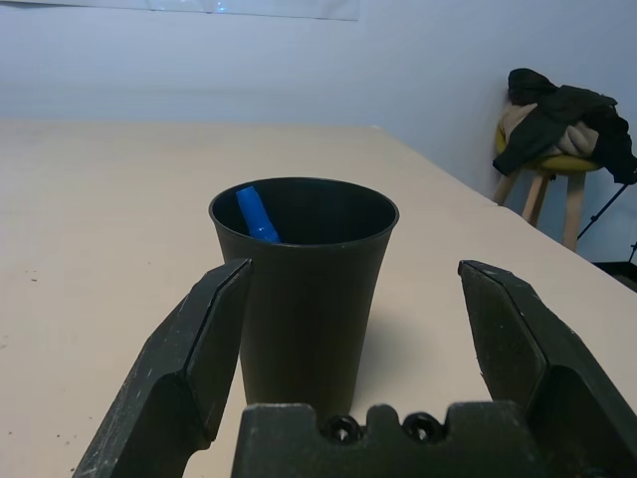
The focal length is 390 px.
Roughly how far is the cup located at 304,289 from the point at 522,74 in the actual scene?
Close to 1.496 m.
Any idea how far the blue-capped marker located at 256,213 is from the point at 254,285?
About 0.044 m, straight-line.
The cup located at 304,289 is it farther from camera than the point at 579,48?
no
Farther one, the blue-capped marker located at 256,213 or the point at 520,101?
The point at 520,101 is farther.
